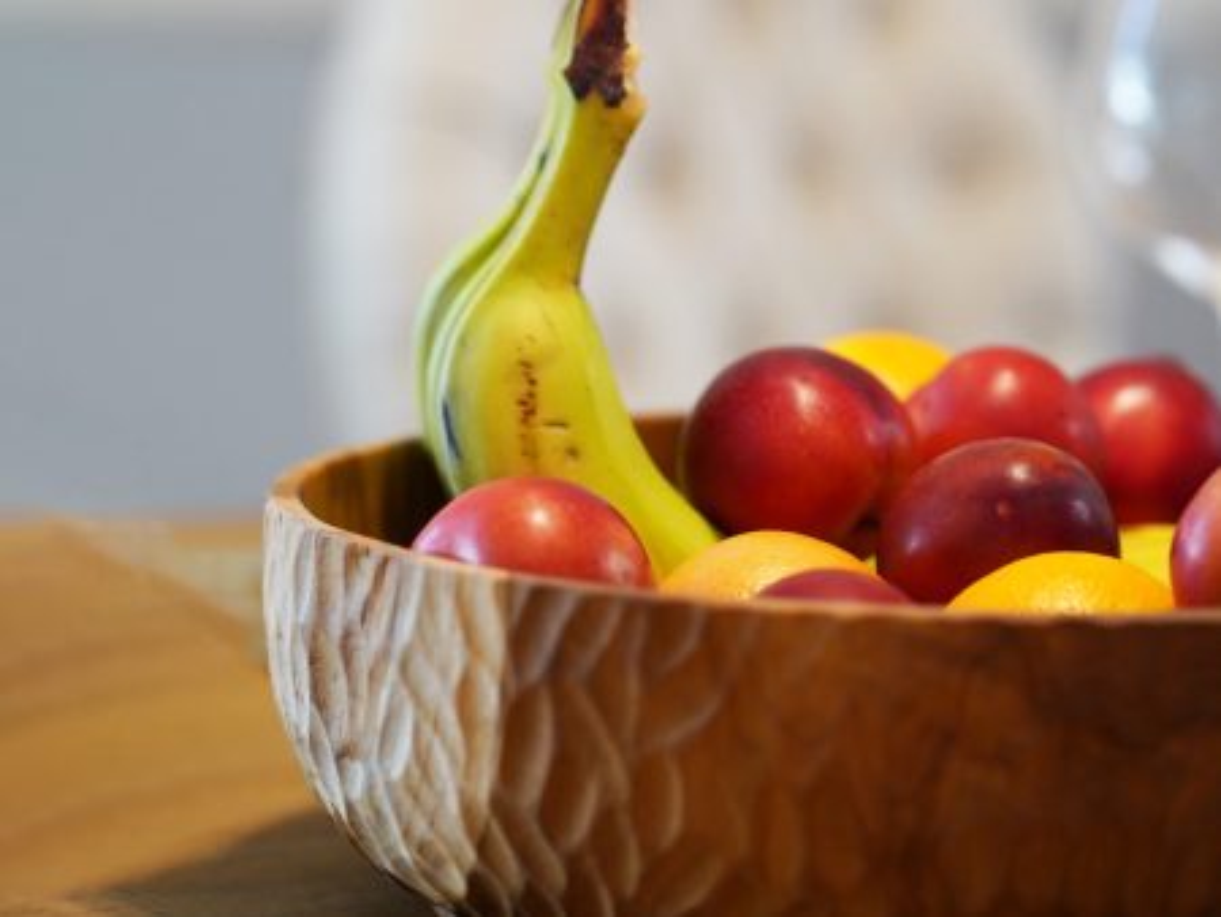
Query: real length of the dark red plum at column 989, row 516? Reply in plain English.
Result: The estimate for the length of the dark red plum at column 989, row 516 is 5.6cm.
